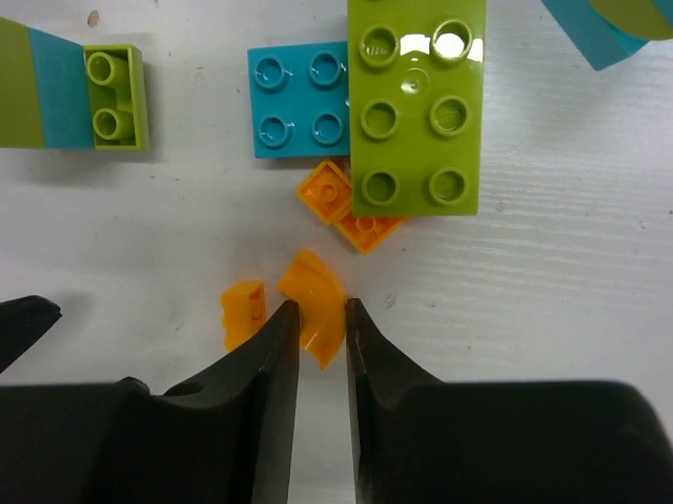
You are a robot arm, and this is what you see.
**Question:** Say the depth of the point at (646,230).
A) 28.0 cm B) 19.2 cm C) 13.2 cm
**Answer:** C)

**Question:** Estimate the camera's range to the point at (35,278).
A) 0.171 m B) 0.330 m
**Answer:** A)

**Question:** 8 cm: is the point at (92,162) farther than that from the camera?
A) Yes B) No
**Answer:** A)

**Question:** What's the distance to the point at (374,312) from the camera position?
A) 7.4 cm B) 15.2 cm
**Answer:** B)

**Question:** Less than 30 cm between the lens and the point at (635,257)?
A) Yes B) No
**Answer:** A)

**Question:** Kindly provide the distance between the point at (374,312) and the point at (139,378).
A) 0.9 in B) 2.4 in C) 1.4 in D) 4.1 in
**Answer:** D)

